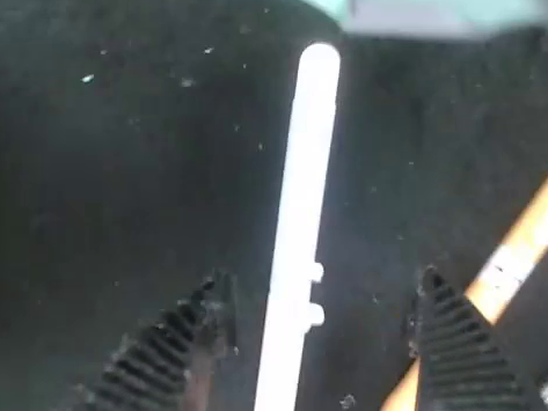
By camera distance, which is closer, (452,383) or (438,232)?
(452,383)

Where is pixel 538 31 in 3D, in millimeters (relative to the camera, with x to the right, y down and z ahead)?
(79, -52, 158)

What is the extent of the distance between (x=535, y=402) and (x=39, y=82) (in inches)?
5.52

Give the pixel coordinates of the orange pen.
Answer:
[538,239]

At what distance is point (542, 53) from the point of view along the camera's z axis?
16.0 centimetres

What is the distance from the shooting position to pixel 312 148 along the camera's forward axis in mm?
151

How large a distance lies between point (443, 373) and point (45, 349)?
0.12 m

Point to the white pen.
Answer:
(294, 261)

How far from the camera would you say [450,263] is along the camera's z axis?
171 mm

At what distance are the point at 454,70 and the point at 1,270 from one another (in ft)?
0.48

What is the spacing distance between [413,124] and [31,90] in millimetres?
110

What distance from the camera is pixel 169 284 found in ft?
0.53

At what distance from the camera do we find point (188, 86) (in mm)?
151

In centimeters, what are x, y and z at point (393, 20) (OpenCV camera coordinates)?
(3.4, -5.3, 15.2)

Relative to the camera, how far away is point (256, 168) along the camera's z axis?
15.8cm

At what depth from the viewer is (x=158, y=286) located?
0.16m

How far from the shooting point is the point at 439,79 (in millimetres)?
158
